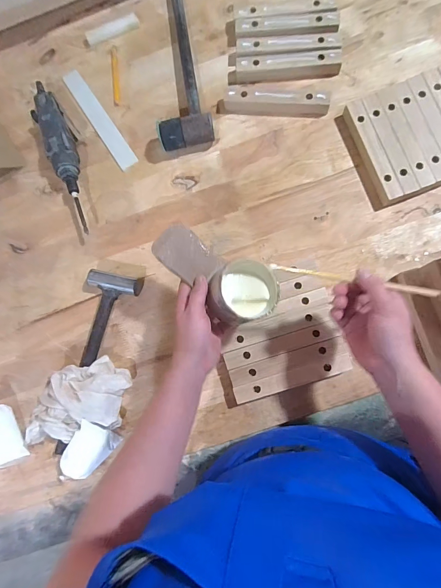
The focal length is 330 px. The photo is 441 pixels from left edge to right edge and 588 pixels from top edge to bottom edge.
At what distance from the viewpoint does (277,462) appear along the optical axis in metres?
0.346

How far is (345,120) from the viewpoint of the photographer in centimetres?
55.7

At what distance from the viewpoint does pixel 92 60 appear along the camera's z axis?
64.7 centimetres

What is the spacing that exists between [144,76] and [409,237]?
1.806ft

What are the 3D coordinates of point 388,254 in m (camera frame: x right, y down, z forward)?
(0.268, -0.062, 0.523)

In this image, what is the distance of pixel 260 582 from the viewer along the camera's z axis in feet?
0.591

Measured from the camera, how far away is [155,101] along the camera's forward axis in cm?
62.0

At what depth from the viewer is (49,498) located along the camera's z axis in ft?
1.745

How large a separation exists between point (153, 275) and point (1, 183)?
13.38 inches

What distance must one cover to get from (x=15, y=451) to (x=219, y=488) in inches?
17.01

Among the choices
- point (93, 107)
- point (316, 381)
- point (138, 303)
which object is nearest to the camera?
point (316, 381)

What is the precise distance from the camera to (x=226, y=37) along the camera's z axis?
620 millimetres

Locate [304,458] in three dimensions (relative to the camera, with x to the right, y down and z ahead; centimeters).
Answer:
(9.3, 18.1, 35.7)

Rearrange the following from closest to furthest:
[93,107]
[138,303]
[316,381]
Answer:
[316,381], [138,303], [93,107]

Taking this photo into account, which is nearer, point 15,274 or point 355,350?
point 355,350

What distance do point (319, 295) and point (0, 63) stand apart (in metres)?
0.755

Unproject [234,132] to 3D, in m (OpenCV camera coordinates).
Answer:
(0.025, -0.283, 0.590)

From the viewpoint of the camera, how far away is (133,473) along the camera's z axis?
34.2 cm

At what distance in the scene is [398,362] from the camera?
0.341 m

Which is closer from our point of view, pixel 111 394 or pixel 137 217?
pixel 111 394

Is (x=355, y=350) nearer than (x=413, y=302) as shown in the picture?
Yes

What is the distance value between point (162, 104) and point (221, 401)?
1.762ft

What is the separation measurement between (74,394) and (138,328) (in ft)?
0.446
